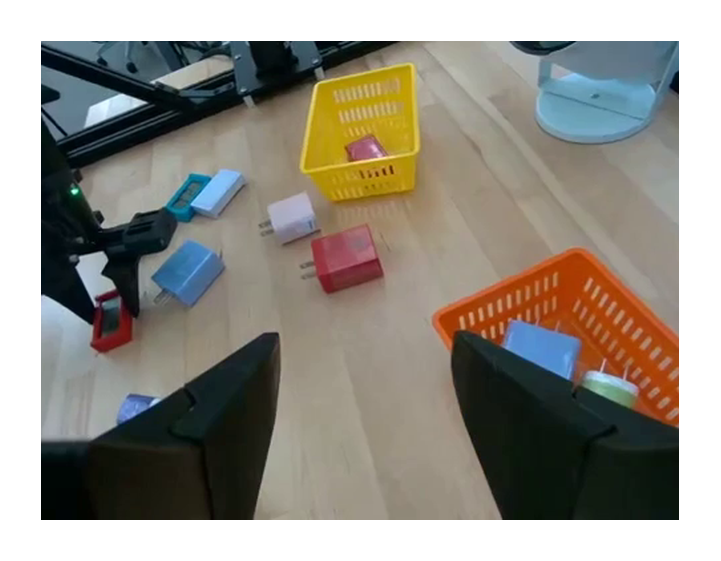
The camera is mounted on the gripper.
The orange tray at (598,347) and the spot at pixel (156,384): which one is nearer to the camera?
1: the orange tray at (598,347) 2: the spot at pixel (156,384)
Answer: 1
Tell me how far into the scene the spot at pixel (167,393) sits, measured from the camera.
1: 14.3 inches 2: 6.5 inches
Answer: 1
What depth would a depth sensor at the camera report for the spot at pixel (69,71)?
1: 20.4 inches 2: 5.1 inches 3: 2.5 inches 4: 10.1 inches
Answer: 1
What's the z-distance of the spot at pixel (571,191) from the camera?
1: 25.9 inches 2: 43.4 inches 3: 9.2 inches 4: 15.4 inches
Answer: 4
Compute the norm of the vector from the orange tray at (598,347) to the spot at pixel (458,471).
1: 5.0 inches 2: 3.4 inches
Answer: 1
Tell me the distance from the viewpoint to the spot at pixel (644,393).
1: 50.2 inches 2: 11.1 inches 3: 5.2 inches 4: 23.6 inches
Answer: 2
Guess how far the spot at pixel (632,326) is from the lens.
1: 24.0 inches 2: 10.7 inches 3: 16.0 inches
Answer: 2
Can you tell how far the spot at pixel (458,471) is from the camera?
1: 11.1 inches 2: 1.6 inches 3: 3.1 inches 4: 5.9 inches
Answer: 1
